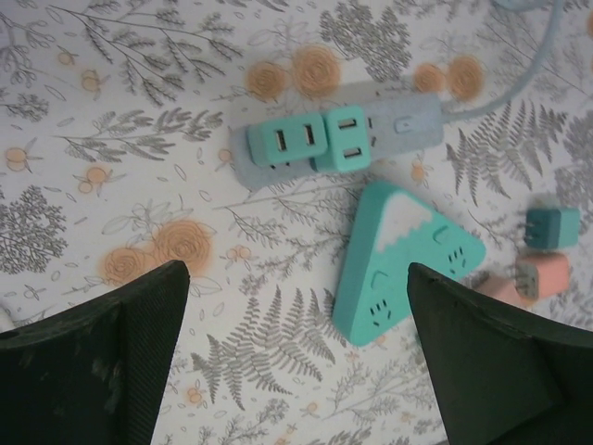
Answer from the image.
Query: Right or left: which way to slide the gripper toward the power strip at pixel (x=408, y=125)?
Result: right
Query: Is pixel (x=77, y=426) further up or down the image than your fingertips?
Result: down
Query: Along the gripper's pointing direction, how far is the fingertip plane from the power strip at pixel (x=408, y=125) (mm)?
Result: 163 mm
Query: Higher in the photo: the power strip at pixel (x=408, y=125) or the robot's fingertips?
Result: the power strip at pixel (x=408, y=125)
